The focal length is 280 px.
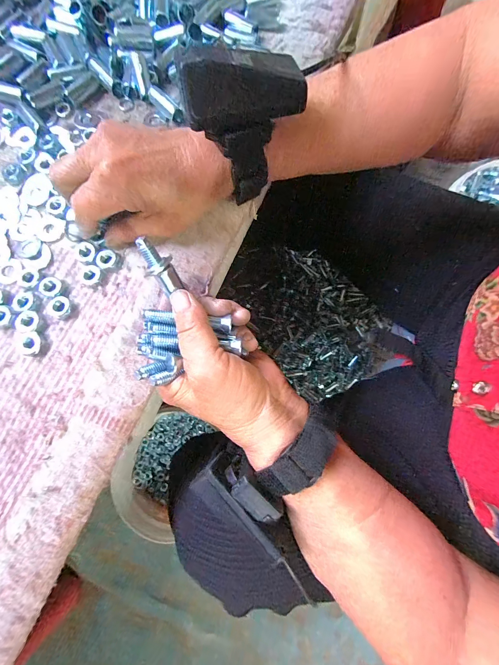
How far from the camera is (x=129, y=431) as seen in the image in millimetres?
199

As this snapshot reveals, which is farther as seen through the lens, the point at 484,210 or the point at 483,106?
the point at 484,210

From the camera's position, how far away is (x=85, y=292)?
221 mm

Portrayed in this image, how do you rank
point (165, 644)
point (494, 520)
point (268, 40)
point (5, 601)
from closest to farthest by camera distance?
point (5, 601), point (494, 520), point (268, 40), point (165, 644)

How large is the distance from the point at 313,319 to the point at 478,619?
499 mm

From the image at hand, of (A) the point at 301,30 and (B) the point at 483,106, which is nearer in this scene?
(B) the point at 483,106

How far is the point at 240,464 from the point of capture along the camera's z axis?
7.67 inches

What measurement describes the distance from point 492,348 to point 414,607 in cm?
19.7

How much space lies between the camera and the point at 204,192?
0.624ft

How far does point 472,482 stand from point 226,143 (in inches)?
12.17

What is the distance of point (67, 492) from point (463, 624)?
0.25 metres

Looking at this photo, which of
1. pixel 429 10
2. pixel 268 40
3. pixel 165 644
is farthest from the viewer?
pixel 429 10

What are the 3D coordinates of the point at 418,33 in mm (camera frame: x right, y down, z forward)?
(115, -204, 190)

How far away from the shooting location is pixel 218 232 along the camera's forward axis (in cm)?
23.5

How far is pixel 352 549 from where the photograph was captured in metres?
0.17

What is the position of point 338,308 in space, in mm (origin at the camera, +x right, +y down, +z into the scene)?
(220, -59, 691)

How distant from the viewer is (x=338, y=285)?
0.72 metres

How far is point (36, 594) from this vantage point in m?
0.17

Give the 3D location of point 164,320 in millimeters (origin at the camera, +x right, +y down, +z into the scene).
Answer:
(-56, -8, 183)

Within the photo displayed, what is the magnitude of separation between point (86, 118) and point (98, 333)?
205mm

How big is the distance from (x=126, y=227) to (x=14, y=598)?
24.9cm

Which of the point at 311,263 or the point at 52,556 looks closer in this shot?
the point at 52,556

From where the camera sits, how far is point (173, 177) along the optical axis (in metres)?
0.18
